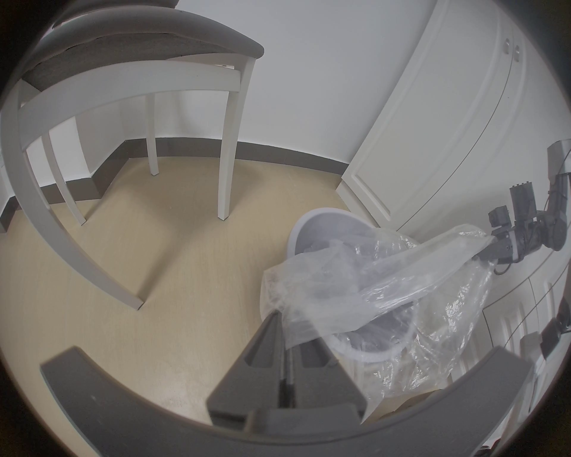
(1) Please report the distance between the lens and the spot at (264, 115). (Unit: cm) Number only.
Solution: 59.5
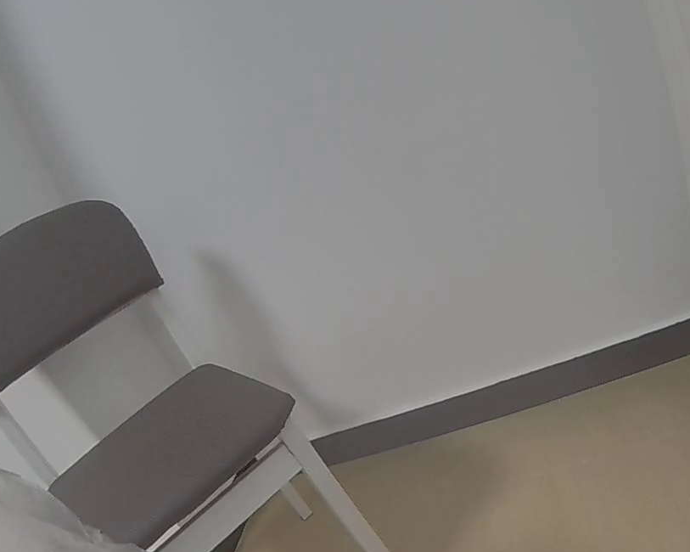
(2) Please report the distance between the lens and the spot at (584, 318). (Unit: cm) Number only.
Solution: 79.1
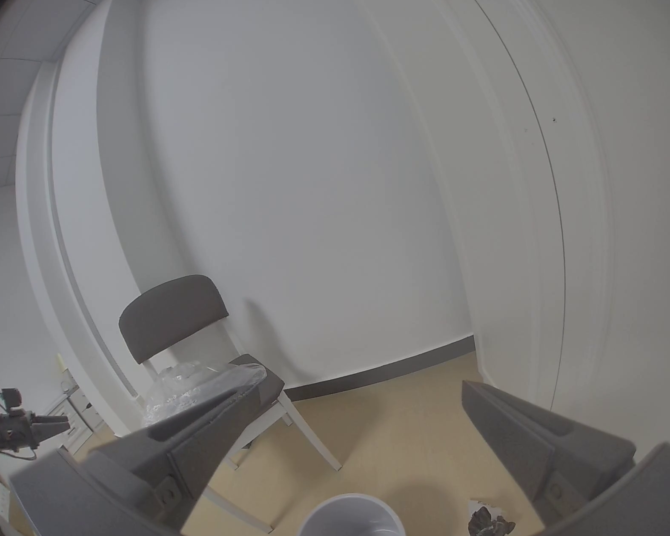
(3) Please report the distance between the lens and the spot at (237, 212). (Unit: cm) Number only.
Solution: 84.3
